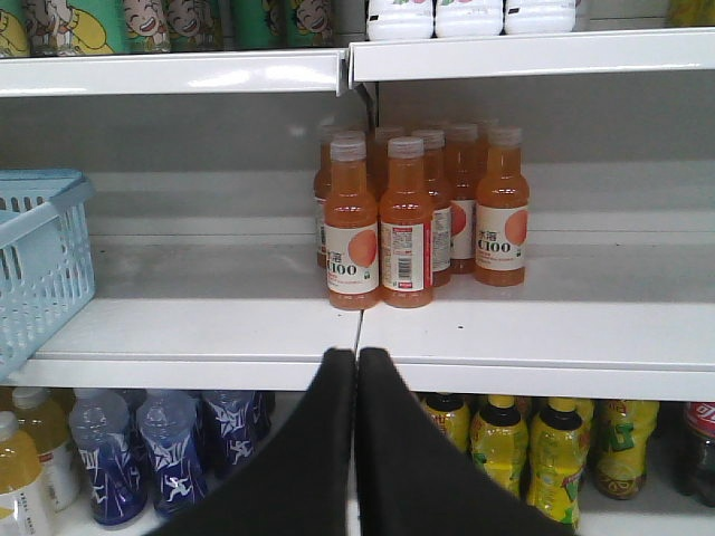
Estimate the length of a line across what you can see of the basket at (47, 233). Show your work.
Physical size ≈ 21.1 cm
Opposite edges: (47, 170), (47, 340)
Apparent size = 340 - 170 = 170 px
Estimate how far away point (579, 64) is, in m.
0.429
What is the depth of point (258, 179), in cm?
86.5
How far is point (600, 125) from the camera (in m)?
0.786
